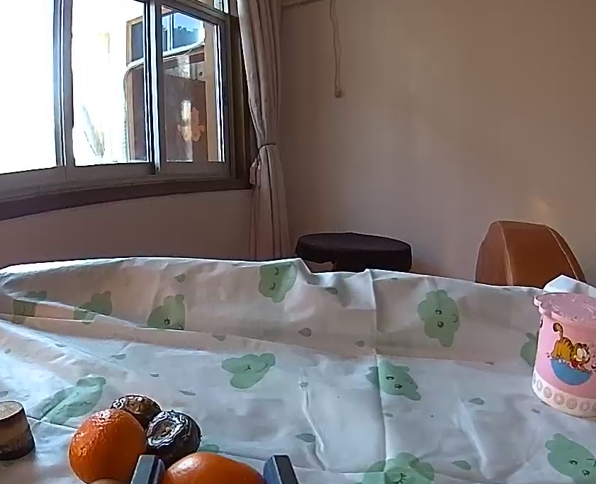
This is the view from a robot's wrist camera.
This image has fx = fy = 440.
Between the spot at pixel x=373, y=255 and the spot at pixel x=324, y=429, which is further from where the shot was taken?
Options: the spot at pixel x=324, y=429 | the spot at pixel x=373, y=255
the spot at pixel x=373, y=255
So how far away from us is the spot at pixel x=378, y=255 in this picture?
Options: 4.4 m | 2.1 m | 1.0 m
2.1 m
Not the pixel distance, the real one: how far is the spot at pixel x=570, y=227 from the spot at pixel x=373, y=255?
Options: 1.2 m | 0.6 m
1.2 m
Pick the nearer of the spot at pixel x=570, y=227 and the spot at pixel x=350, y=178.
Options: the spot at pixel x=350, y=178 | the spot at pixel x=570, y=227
the spot at pixel x=570, y=227
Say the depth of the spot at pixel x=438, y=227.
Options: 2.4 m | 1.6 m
2.4 m
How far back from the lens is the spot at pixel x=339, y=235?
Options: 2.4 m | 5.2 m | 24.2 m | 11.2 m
2.4 m
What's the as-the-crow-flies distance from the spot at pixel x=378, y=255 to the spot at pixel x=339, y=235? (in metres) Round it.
0.4 m.
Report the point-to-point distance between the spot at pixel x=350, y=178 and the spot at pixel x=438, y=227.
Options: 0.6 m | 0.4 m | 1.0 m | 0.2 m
0.6 m
